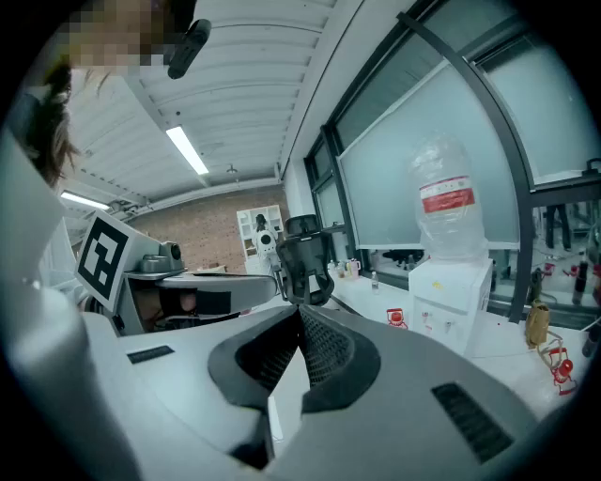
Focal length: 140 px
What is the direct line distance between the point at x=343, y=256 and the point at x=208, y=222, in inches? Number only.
129.9
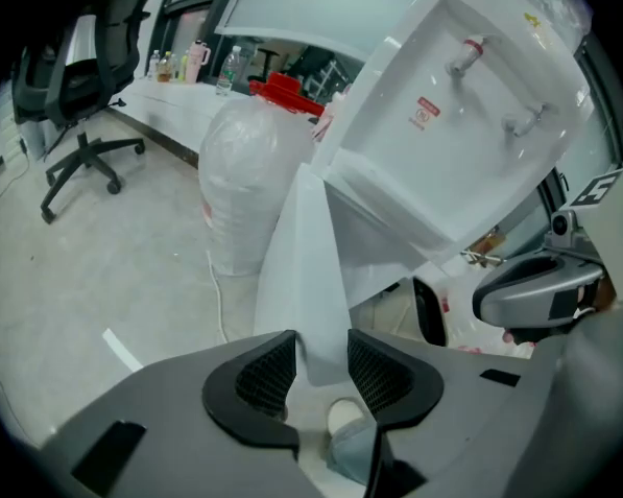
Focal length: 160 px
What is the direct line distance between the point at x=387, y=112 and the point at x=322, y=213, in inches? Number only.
7.4
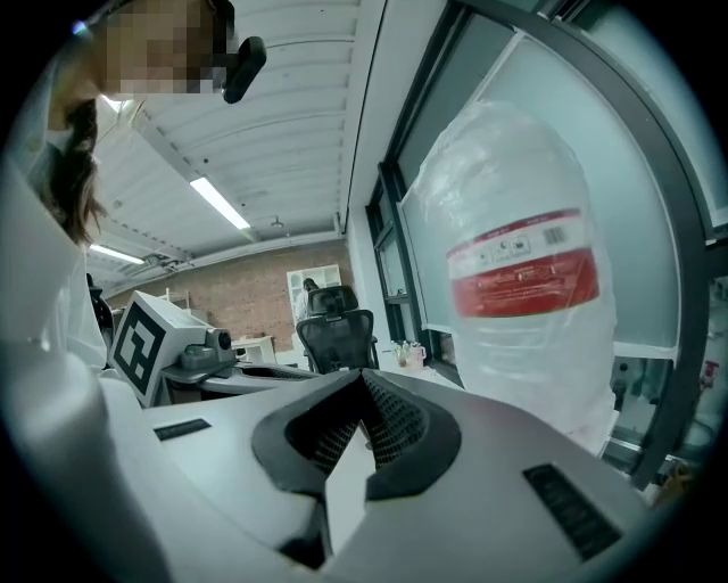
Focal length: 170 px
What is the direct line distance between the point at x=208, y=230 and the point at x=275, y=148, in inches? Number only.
86.2
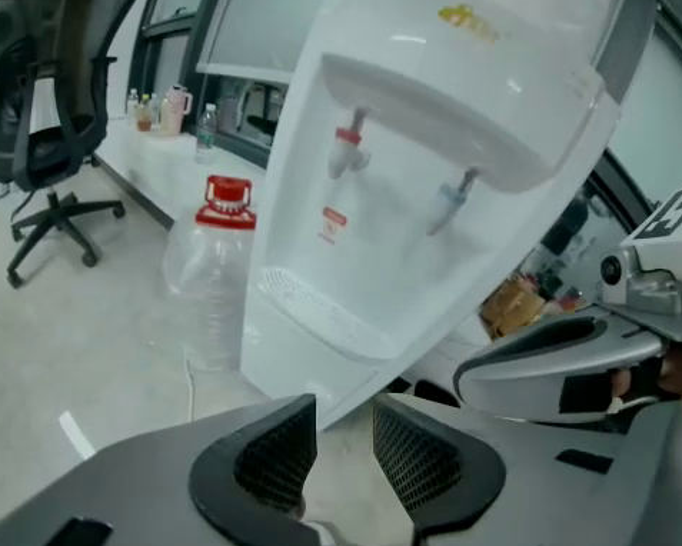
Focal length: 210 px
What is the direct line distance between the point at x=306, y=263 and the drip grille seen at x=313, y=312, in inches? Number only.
2.9
